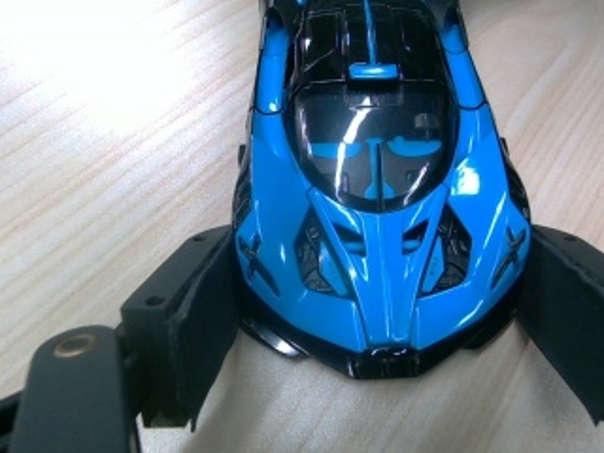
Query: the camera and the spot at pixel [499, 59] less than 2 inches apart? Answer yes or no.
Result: no
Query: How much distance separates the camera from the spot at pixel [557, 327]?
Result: I'd say 2.9 inches.
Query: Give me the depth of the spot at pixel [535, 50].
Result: The spot at pixel [535, 50] sits about 5.9 inches away.
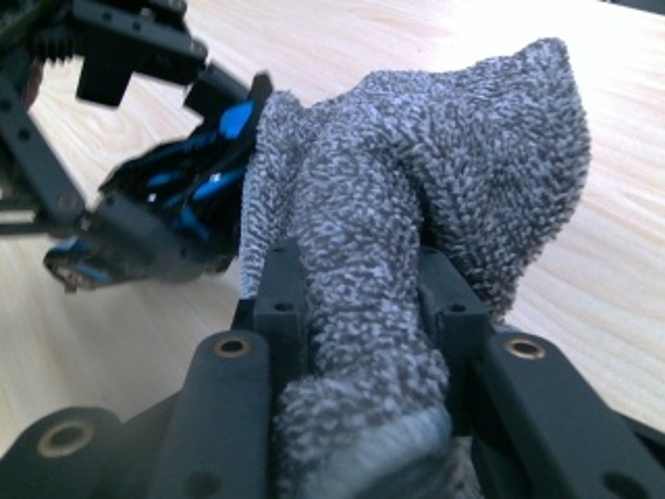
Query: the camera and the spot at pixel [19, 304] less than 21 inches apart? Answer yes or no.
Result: yes
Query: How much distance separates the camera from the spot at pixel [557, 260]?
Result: I'd say 9.1 inches.
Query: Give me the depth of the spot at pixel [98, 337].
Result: The spot at pixel [98, 337] sits about 9.5 inches away.
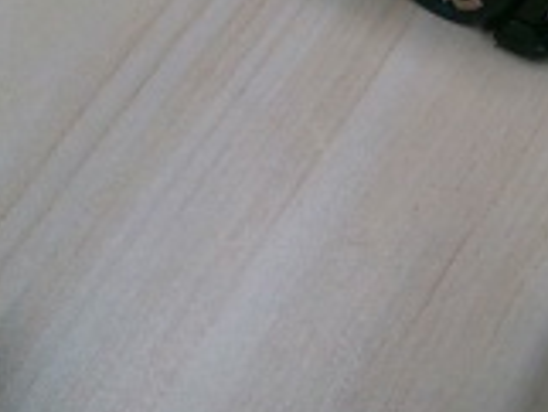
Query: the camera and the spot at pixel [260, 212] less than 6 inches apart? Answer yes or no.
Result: yes
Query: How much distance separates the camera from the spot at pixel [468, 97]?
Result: I'd say 5.1 inches.
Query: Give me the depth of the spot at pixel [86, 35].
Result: The spot at pixel [86, 35] sits about 5.2 inches away.
